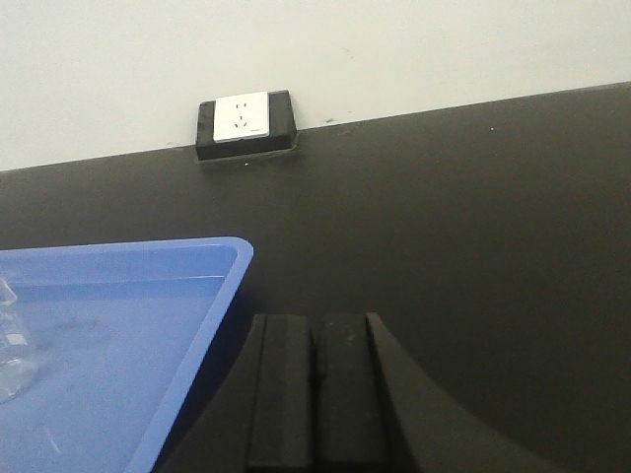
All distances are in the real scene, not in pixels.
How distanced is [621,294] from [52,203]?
0.651 meters

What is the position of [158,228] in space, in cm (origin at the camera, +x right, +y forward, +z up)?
(-17.4, 54.2, -0.8)

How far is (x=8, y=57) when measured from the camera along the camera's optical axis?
78.3 cm

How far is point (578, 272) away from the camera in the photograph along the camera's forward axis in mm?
366

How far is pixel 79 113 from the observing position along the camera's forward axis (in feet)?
2.689

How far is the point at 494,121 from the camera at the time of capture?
0.670 m

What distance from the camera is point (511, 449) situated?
6.7 cm

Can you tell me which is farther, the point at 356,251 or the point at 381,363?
the point at 356,251

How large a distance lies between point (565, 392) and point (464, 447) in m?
0.252

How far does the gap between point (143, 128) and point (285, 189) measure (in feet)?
1.223

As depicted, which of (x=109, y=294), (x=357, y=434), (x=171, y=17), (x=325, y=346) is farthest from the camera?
(x=171, y=17)

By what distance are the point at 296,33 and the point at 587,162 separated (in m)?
0.449

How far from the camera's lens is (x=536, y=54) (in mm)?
751

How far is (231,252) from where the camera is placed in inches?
16.60

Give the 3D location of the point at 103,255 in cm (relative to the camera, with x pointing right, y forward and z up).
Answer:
(-19.5, 45.1, -3.2)

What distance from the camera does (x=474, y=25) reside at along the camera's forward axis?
73.4 centimetres

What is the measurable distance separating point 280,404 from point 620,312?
32.1 cm

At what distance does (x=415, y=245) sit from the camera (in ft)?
1.419

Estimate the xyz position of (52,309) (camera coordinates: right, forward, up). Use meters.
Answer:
(-0.228, 0.428, -0.078)

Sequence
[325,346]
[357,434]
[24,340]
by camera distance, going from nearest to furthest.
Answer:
[357,434], [325,346], [24,340]

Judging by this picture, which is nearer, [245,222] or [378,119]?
[245,222]

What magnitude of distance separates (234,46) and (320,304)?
0.523 metres
